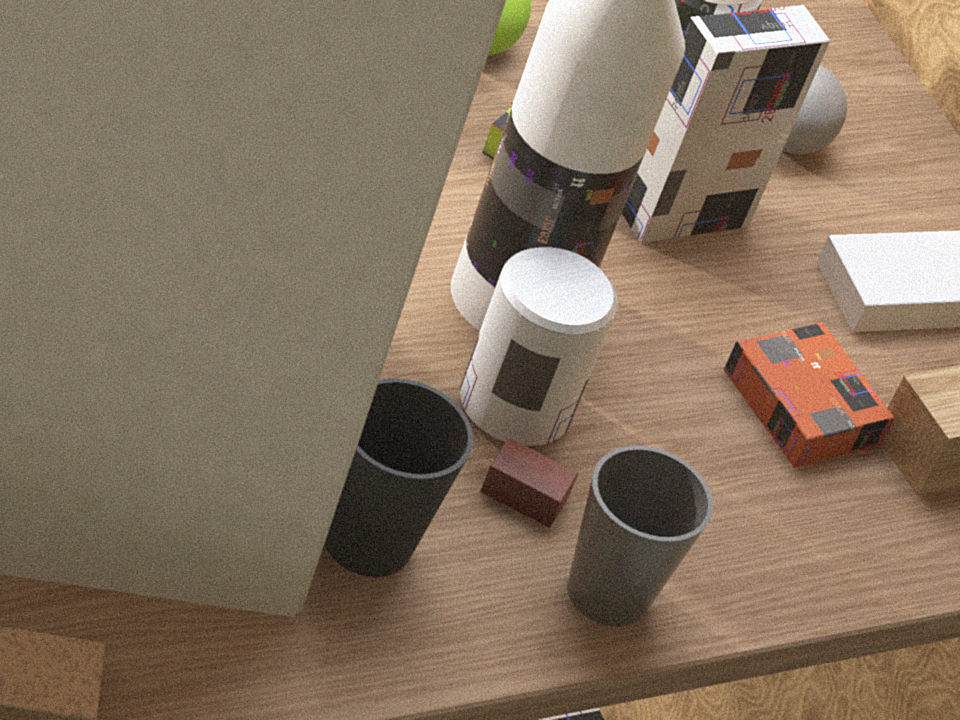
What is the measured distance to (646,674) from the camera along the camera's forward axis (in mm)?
1726

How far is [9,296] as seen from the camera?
1497 mm

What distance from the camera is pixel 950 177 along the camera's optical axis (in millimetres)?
2134

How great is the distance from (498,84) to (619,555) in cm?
49.8

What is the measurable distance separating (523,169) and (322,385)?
0.306 metres

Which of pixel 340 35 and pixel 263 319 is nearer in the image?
pixel 340 35

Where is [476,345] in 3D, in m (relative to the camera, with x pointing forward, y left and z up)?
(1.813, 0.002, 0.009)

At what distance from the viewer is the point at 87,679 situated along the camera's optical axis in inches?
62.48

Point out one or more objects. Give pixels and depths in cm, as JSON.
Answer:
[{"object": "cup", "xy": [389, 498], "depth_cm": 165.9}]

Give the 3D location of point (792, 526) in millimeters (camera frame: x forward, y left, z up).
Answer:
(1841, -197, -105)

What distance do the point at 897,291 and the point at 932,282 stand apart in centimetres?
3.2

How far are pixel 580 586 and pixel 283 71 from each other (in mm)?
460

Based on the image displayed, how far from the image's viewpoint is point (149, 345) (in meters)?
1.525

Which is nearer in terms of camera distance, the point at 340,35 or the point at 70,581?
the point at 340,35

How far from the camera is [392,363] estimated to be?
1851 millimetres

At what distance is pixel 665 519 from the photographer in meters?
1.742

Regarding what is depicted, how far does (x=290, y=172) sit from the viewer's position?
144.1 cm
